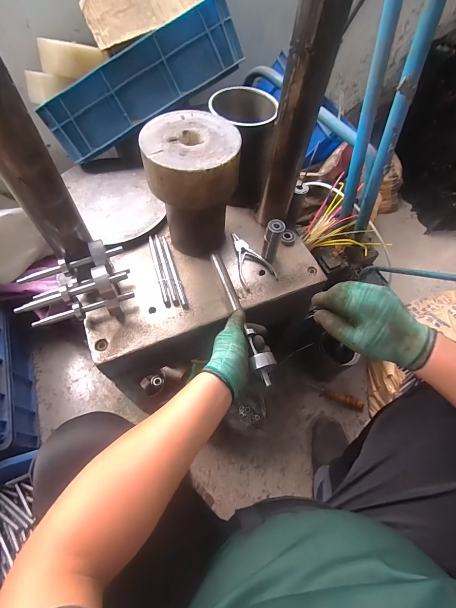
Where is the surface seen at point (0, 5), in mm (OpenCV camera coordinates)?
(-474, -623, 612)

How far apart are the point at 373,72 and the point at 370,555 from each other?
67.9cm

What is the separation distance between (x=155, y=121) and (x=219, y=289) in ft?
0.955

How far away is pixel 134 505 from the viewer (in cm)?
30.5

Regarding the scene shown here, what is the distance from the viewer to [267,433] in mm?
828

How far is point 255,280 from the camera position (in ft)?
1.872

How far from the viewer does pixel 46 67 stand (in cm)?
65.1

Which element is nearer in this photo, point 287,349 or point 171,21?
point 171,21

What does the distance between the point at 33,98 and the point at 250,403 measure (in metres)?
0.936

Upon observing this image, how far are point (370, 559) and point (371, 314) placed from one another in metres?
0.255

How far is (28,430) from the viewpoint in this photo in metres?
0.782

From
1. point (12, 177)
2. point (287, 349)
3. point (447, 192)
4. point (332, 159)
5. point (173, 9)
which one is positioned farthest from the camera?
point (447, 192)

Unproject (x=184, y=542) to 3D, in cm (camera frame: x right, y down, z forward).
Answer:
(-6.4, 35.1, 43.2)

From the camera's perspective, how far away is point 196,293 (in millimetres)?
558

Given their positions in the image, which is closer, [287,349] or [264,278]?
[264,278]

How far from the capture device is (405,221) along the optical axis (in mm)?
1235

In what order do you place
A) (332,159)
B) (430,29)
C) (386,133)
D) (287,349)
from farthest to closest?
(287,349)
(332,159)
(386,133)
(430,29)

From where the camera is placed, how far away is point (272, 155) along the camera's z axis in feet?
1.708

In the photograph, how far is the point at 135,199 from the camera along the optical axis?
0.635 m

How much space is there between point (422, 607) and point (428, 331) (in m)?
0.273

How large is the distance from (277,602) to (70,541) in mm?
192

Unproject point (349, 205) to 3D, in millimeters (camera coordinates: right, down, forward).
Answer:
(278, -226, 671)

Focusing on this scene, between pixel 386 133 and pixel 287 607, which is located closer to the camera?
pixel 287 607
